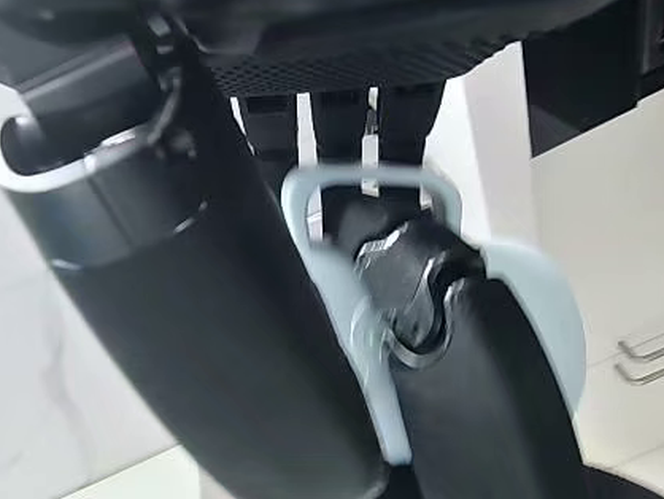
Between the spot at (156, 64) and the spot at (642, 323), the object deeper in the scene is the spot at (642, 323).
The z-distance from the camera to the spot at (615, 210) is 0.50 m.
As the crow flies, the spot at (642, 323) to the spot at (340, 379) is 0.68 m.
In this image, the depth of the spot at (183, 210) is roughly 0.06 m.
The camera sees the spot at (283, 334) at a depth of 0.08 m.
The picture puts the spot at (234, 437) at a depth of 0.08 m.
In this image, the depth of the spot at (340, 379) is roughly 0.09 m.
